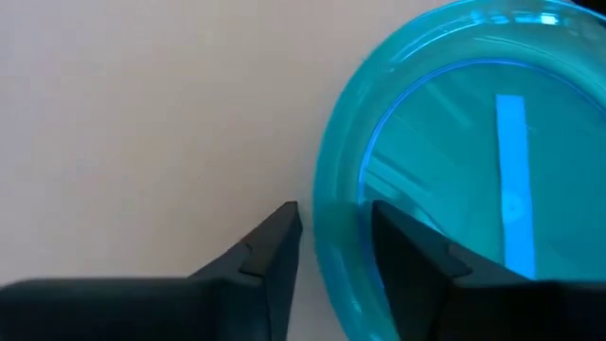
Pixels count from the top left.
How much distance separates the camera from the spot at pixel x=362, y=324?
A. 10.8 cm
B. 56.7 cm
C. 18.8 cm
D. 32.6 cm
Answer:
A
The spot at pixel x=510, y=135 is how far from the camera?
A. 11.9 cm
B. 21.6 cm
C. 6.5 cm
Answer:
A
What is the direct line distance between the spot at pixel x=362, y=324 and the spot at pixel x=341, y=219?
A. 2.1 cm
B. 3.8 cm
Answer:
B
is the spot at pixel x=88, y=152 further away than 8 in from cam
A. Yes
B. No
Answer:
B
